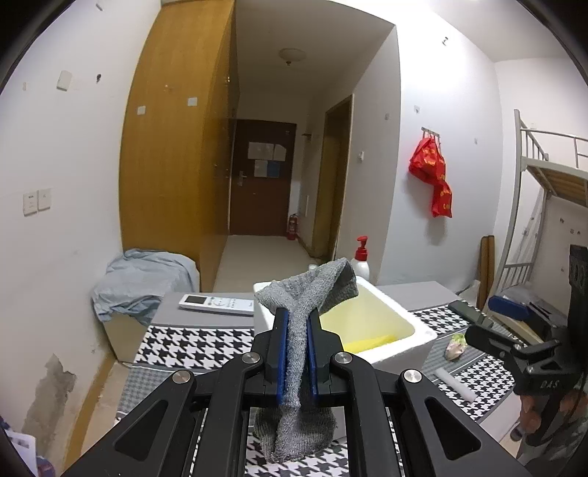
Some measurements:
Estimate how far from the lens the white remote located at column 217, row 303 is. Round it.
20 inches.
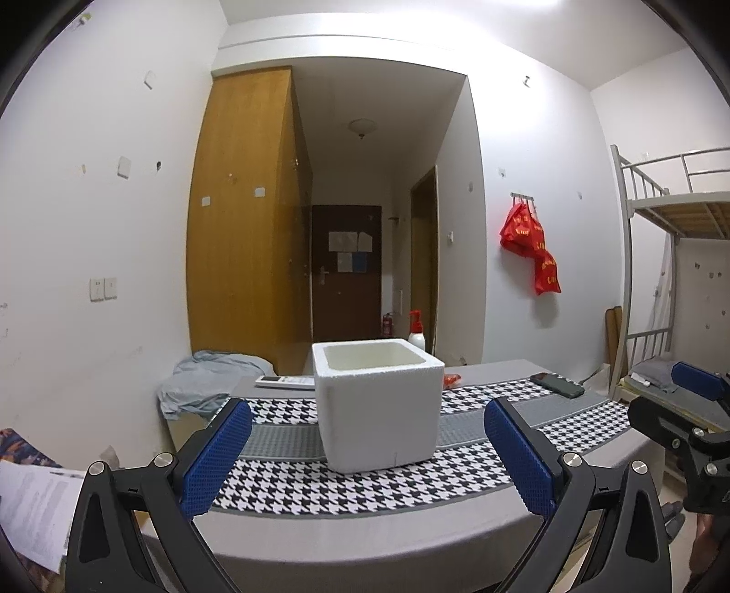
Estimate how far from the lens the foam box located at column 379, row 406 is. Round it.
14 inches.
